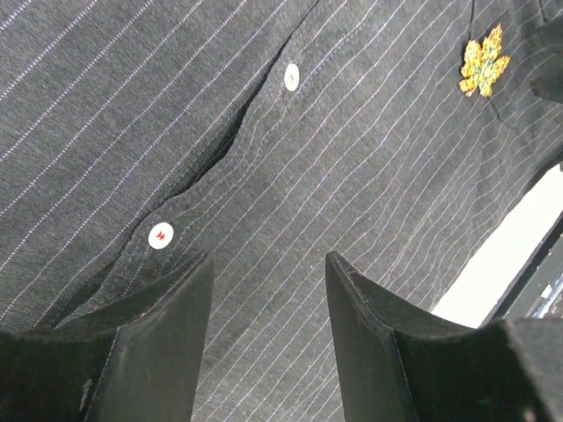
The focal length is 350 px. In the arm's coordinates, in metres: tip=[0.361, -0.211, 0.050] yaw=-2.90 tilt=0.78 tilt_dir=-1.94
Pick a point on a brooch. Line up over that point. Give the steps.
Brooch: at (481, 69)
Going straight down, the gripper lands at: (243, 239)
Error right in the image ≈ 0.170 m
Error up in the image ≈ 0.090 m
Image right, in the arm's axes = (cos(yaw), sin(yaw)) = (cos(-2.90), sin(-2.90)) = (-0.971, -0.239)
Image up, in the arm's axes = (-sin(yaw), cos(yaw)) = (0.239, -0.971)
Move = error right × image right + error up × image up = 0.170 × (-0.971, -0.239) + 0.090 × (0.239, -0.971) = (-0.144, -0.128) m
Target = tip + move = (0.361, -0.211) + (-0.144, -0.128) = (0.217, -0.339) m
Distance to move = √((-0.144)² + (-0.128)²) = 0.193 m
Already lined up (within 0.02 m)? 0.193 ≥ 0.02, so no
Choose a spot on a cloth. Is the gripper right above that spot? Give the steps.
Cloth: at (149, 113)
Going straight down, the gripper lands at: (243, 239)
Error right in the image ≈ -0.039 m
Error up in the image ≈ 0.060 m
Image right, in the arm's axes = (cos(yaw), sin(yaw)) = (cos(-2.90), sin(-2.90)) = (-0.971, -0.239)
Image up, in the arm's axes = (-sin(yaw), cos(yaw)) = (0.239, -0.971)
Move = error right × image right + error up × image up = -0.039 × (-0.971, -0.239) + 0.060 × (0.239, -0.971) = (0.052, -0.049) m
Target = tip + move = (0.361, -0.211) + (0.052, -0.049) = (0.413, -0.260) m
Distance to move = √(0.052² + (-0.049)²) = 0.071 m
Lined up (within 0.02 m)? 0.071 ≥ 0.02, so no
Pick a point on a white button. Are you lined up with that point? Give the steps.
White button: at (161, 235)
Going straight down, the gripper lands at: (243, 239)
Error right in the image ≈ -0.040 m
Error up in the image ≈ 0.011 m
Image right, in the arm's axes = (cos(yaw), sin(yaw)) = (cos(-2.90), sin(-2.90)) = (-0.971, -0.239)
Image up, in the arm's axes = (-sin(yaw), cos(yaw)) = (0.239, -0.971)
Move = error right × image right + error up × image up = -0.040 × (-0.971, -0.239) + 0.011 × (0.239, -0.971) = (0.041, -0.001) m
Target = tip + move = (0.361, -0.211) + (0.041, -0.001) = (0.402, -0.212) m
Distance to move = √(0.041² + (-0.001)²) = 0.041 m
Lined up (within 0.02 m)? 0.041 ≥ 0.02, so no
